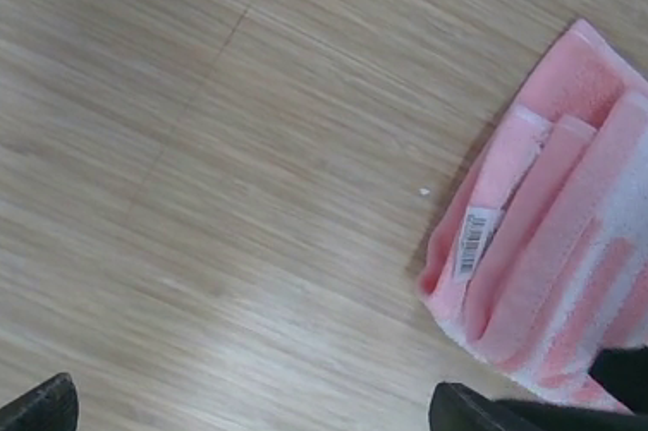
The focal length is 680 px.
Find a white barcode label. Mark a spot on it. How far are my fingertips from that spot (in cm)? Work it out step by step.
Where the fingertips would meet: at (259, 392), depth ~ 14.9 cm
White barcode label: at (482, 220), depth ~ 29.6 cm
Forward = object depth - fingertip depth = 29.6 - 14.9 = 14.7 cm
Right of the fingertips ~ 9.4 cm
Down from the fingertips ~ -5.7 cm
Straight-line distance = sqrt(forward**2 + right**2 + down**2) = sqrt(14.7**2 + 9.4**2 + (-5.7)**2) = 18.4 cm
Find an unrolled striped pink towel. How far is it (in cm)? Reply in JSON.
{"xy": [600, 227], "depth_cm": 30.0}
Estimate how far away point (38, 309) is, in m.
0.295
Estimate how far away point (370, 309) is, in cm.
30.3
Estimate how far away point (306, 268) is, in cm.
29.7
